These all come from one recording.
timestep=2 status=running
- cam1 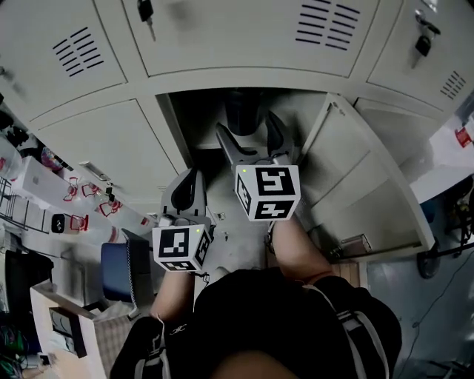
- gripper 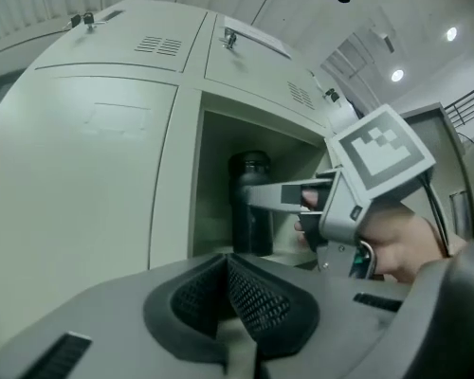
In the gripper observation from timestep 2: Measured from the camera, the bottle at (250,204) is seven inches away.
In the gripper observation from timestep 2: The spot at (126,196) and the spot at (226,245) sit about nineteen inches from each other.
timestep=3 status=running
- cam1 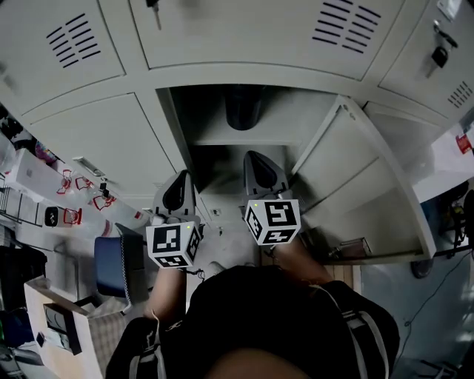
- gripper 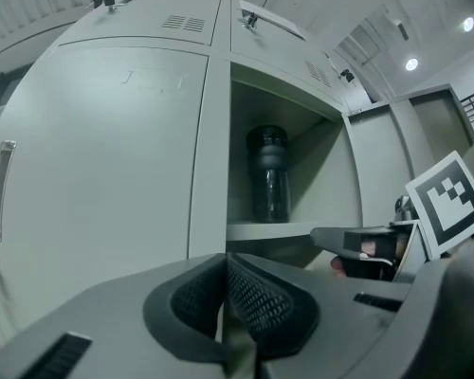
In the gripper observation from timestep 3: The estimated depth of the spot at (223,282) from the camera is four inches.
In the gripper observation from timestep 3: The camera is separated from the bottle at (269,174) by ten inches.
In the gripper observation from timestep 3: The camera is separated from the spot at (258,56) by seven inches.
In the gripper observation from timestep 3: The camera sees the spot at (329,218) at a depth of eleven inches.
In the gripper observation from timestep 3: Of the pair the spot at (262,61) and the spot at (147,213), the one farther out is the spot at (262,61).
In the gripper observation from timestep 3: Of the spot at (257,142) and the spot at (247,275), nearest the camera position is the spot at (247,275).
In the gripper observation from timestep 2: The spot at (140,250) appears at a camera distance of four inches.
